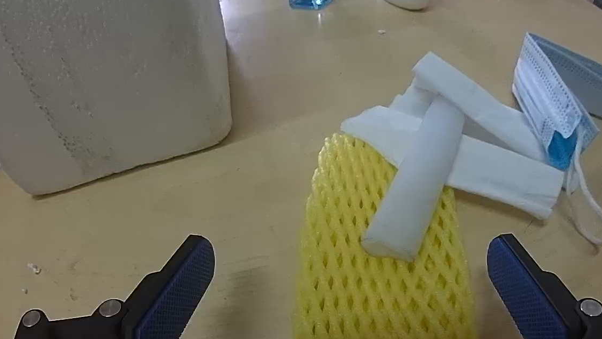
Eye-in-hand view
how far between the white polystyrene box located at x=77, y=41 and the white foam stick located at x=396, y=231 16.9 cm
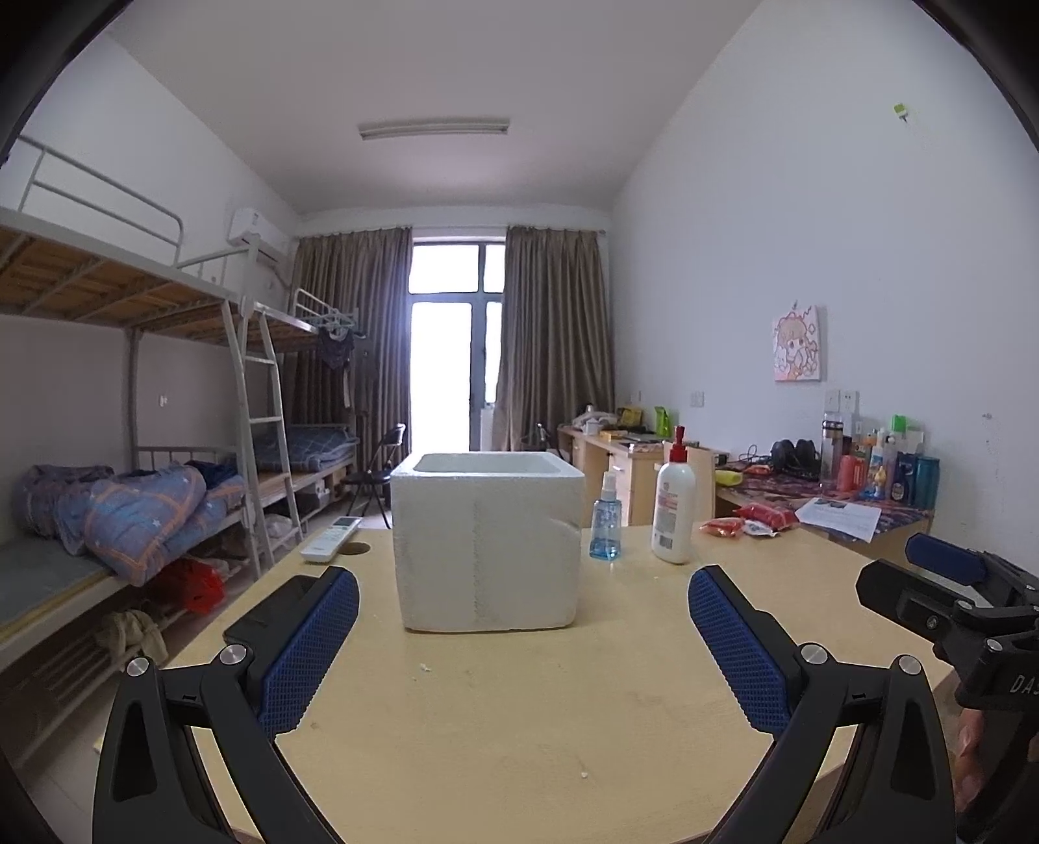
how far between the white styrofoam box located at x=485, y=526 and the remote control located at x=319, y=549 31.2 cm
